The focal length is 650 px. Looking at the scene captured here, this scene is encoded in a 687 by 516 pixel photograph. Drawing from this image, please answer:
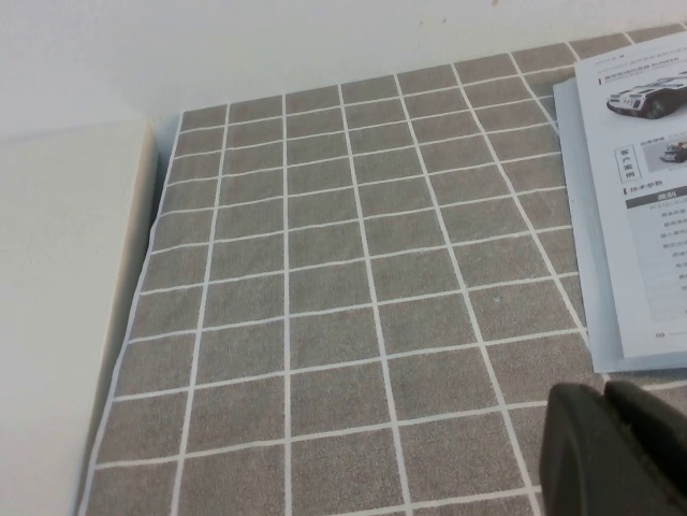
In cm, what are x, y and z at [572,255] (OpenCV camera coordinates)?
(13.0, -0.7, 36.4)

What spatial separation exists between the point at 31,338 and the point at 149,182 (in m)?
0.185

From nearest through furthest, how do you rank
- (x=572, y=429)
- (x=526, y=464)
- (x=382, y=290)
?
1. (x=572, y=429)
2. (x=526, y=464)
3. (x=382, y=290)

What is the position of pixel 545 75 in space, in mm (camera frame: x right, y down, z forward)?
(171, -159, 543)

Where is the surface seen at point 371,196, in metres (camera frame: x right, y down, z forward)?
(0.022, -0.048, 0.440)

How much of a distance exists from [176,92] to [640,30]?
1.370 feet

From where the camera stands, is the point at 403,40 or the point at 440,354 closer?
the point at 440,354

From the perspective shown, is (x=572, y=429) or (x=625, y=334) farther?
(x=625, y=334)

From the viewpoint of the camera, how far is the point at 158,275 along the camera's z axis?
0.405m

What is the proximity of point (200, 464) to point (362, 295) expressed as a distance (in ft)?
0.418

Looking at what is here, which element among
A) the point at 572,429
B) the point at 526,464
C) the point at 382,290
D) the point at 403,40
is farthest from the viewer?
the point at 403,40

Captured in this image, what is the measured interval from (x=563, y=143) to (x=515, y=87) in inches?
3.91

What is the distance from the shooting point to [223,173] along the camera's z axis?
0.494 meters

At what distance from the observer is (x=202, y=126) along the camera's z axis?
0.561 metres

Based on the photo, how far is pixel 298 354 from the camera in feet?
1.101

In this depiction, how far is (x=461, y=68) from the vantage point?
579 millimetres

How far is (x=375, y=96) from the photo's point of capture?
1.836 feet

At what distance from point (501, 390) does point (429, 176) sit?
0.627 feet

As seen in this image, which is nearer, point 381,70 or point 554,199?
point 554,199

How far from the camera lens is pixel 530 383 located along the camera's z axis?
30.1 cm

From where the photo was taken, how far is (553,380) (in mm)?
301

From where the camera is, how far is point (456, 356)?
0.320 meters

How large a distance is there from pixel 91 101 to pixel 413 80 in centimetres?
28.3
